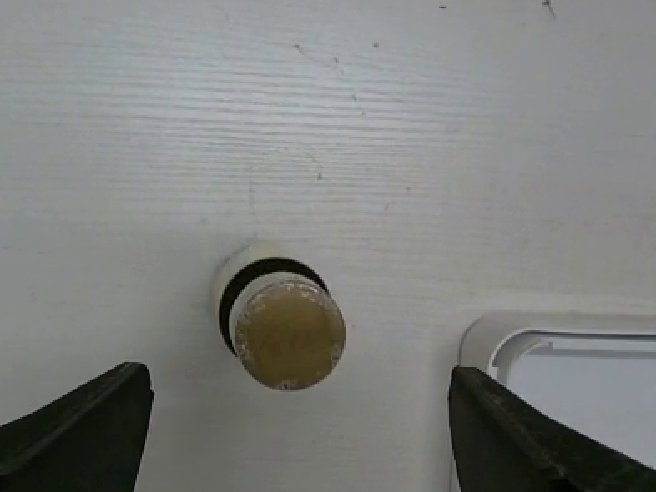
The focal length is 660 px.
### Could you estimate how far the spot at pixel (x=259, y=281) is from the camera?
171 millimetres

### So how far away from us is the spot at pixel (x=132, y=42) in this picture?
303 millimetres

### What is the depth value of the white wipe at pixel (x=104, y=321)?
not visible

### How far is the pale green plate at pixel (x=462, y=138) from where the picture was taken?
not visible

